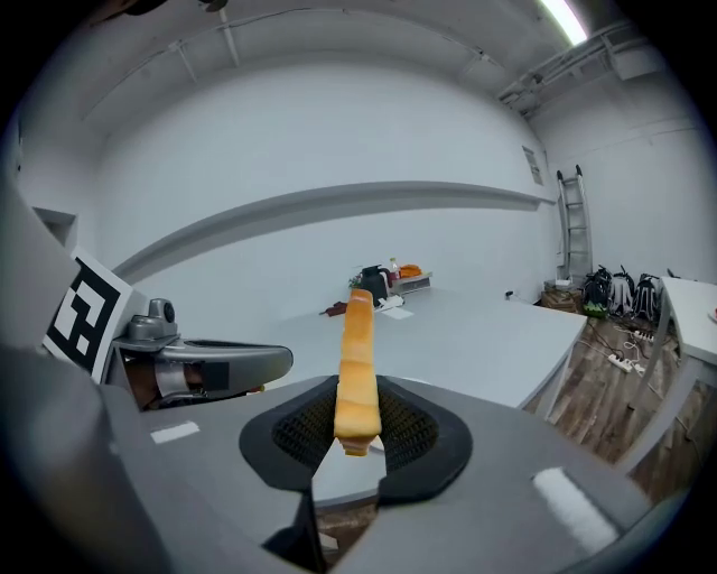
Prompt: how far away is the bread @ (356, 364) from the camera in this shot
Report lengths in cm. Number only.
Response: 10.2

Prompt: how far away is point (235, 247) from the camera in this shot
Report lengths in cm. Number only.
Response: 90.5

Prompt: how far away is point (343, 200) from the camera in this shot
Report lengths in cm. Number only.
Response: 103.1

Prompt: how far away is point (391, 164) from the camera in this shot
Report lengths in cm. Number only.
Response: 93.7

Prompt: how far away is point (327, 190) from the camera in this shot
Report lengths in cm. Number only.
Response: 90.1

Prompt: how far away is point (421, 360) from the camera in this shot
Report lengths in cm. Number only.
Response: 36.3

